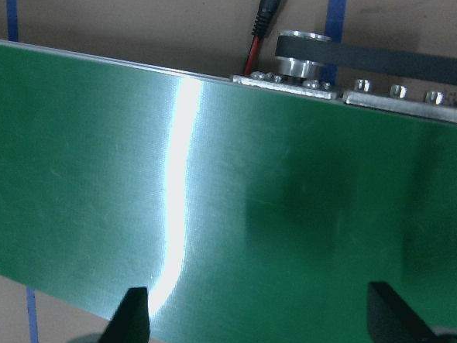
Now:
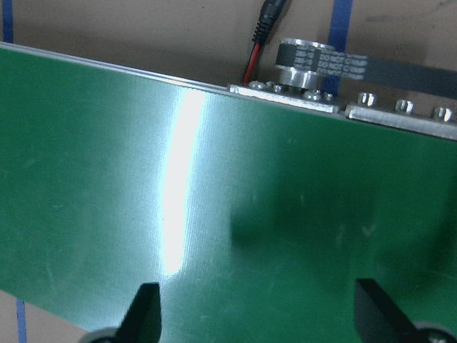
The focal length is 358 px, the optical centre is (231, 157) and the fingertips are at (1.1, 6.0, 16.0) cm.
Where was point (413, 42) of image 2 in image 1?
[406, 32]
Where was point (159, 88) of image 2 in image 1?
[158, 80]
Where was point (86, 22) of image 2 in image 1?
[88, 21]
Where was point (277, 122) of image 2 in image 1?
[278, 109]
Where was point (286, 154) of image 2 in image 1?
[287, 139]
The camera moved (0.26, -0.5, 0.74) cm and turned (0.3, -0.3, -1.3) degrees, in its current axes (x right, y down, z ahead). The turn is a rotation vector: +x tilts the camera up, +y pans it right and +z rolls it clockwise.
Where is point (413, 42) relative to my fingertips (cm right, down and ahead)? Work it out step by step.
In image 1: (406, 32)
Lens distortion: small
With the camera's turn undone = (406, 32) rotated by (-0.3, 0.3, 1.3) degrees = (411, 38)
Shift in y = 38 - 42 = -4 px, too small to triangulate
Depth: about 19.0 cm
Right of the camera = (x - centre x) * depth / focal length = (413 - 231) * 19.0 / 358 = 9.7 cm
Down from the camera = (y - centre y) * depth / focal length = (42 - 157) * 19.0 / 358 = -6.1 cm
Offset = (right, down, depth) - fingertips = (9.7, -6.1, 19.0) - (1.1, 6.0, 16.0) = (8.6, -12.1, 3.0) cm
Would the fingertips close on that exact spot? no
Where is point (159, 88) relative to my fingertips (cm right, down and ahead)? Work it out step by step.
In image 1: (158, 80)
Lens distortion: small
With the camera's turn undone = (158, 80) rotated by (-0.3, 0.3, 1.3) degrees = (162, 80)
Shift in y = 80 - 88 = -8 px, too small to triangulate
Depth: about 16.5 cm
Right of the camera = (x - centre x) * depth / focal length = (159 - 231) * 16.5 / 358 = -3.3 cm
Down from the camera = (y - centre y) * depth / focal length = (88 - 157) * 16.5 / 358 = -3.2 cm
Offset = (right, down, depth) - fingertips = (-3.3, -3.2, 16.5) - (1.1, 6.0, 16.0) = (-4.4, -9.2, 0.5) cm
Would the fingertips close on that exact spot? no
